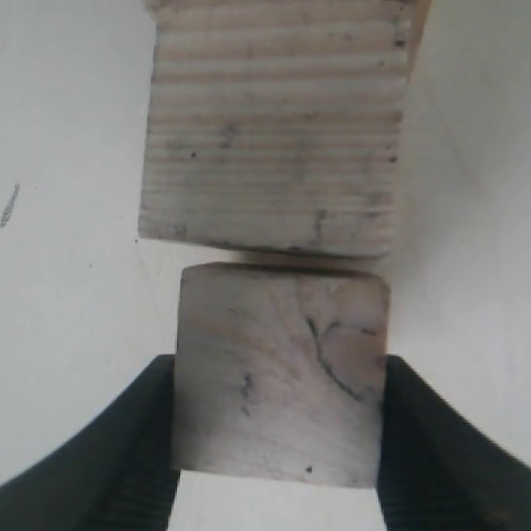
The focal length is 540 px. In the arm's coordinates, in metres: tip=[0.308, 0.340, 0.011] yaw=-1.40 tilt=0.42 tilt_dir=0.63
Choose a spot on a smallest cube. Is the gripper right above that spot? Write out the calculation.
Smallest cube: pixel (279, 366)
Going straight down, the gripper lands at: (272, 388)
Offset right in the image ≈ 0.005 m
Offset up in the image ≈ 0.010 m
Image right, in the arm's axes = (cos(yaw), sin(yaw)) = (cos(-1.40), sin(-1.40)) = (0.170, -0.985)
Image up, in the arm's axes = (-sin(yaw), cos(yaw)) = (0.985, 0.170)
Move = offset right × image right + offset up × image up = 0.005 × (0.170, -0.985) + 0.010 × (0.985, 0.170) = (0.011, -0.003) m
New position = tip + move = (0.308, 0.340) + (0.011, -0.003) = (0.319, 0.337) m
Distance to move = √(0.011² + (-0.003)²) = 0.011 m
Lined up (within 0.02 m)? 0.011 < 0.02, so yes
